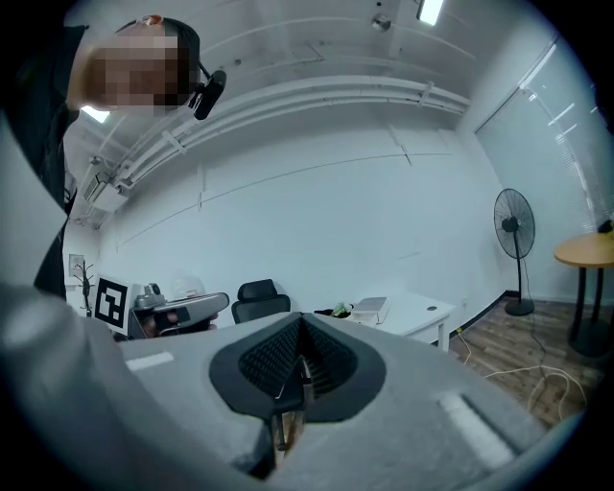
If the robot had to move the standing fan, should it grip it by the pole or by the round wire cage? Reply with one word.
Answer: Pole
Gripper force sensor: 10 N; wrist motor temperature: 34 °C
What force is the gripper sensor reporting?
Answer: 10 N
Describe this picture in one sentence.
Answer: A fisheye view over a grey and black gripper shows a white-walled room with a person leaning in at the upper left, a desk, a black chair, a standing fan and a round-topped table.
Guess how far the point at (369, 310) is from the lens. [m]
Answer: Approx. 0.81 metres.
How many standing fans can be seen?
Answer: There is one standing fan.
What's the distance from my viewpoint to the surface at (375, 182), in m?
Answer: Approx. 1.30 metres.
